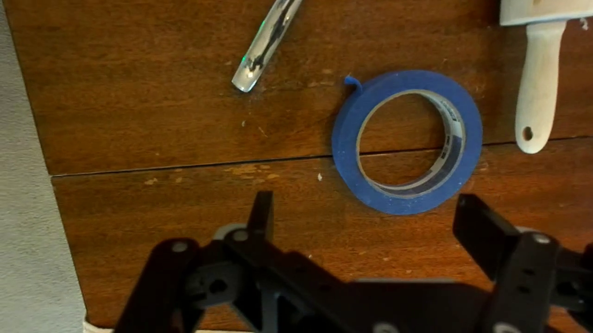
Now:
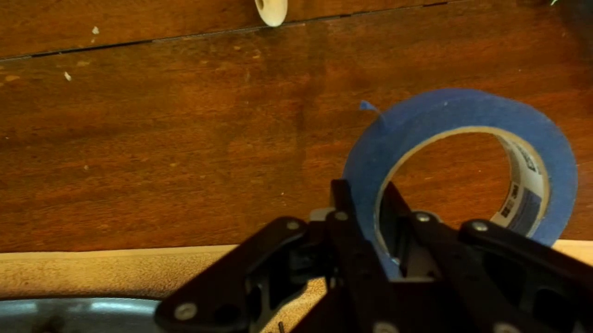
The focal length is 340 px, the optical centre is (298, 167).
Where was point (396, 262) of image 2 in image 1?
on the gripper
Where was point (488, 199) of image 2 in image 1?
out of view
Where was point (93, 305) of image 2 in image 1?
out of view
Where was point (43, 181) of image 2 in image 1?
hidden
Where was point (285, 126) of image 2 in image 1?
hidden
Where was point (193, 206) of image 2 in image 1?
hidden
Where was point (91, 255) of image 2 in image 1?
out of view
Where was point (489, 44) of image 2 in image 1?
out of view
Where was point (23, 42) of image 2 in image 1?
[293, 147]
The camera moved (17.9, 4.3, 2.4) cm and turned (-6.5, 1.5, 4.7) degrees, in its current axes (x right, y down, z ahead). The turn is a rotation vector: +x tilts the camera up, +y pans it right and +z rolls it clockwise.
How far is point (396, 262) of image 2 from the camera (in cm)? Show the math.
In image 1: it moves with the camera, so can't triangulate
Estimated depth ≈ 13.8 cm
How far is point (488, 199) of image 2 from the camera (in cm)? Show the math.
In image 1: out of view, so can't triangulate
Estimated depth ≈ 34.2 cm
